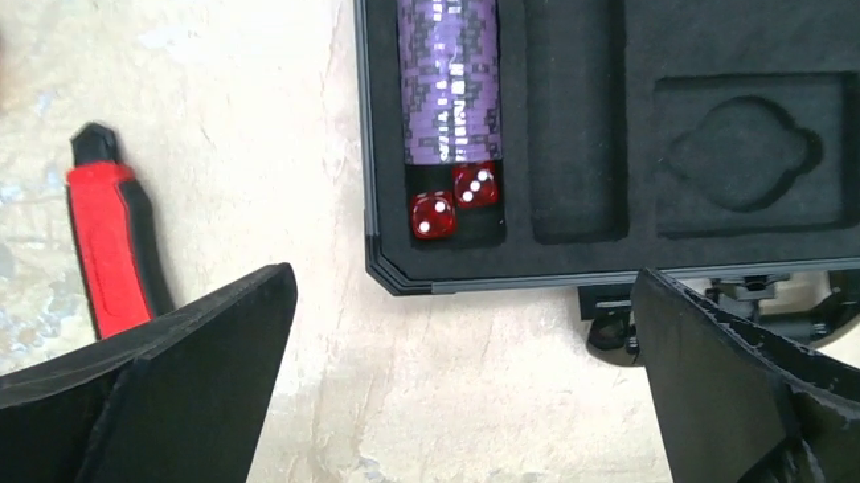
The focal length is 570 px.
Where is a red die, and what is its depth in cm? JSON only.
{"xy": [431, 204], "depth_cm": 24.3}
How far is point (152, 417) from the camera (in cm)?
8.5
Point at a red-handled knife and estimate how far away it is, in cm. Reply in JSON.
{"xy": [107, 200], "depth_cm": 26.3}
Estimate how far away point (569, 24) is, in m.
0.25
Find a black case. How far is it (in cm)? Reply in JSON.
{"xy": [774, 23], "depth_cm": 23.7}
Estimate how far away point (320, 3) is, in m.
0.28
